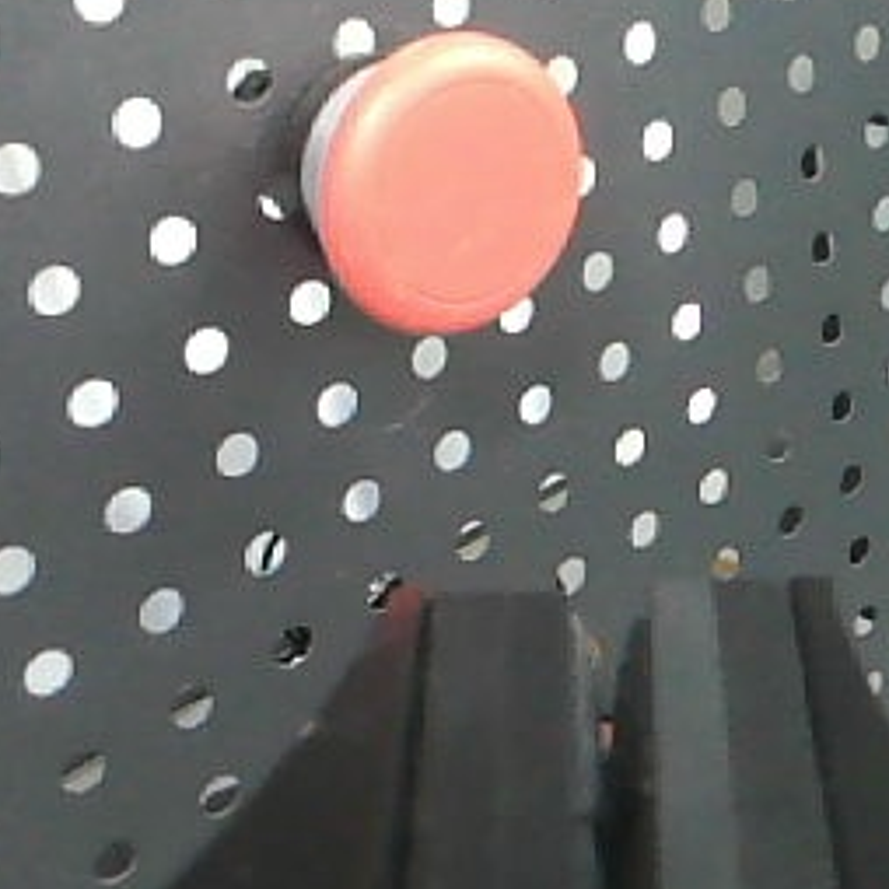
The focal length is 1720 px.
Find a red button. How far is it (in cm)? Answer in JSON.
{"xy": [446, 148], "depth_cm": 21.6}
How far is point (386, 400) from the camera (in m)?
0.25
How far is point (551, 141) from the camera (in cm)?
22.5
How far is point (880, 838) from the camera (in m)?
0.08
